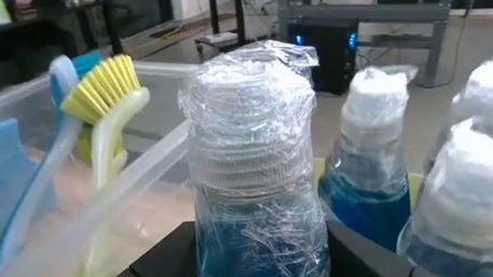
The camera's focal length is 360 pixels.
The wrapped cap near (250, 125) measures 3 centimeters across.
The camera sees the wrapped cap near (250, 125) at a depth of 8 centimeters.
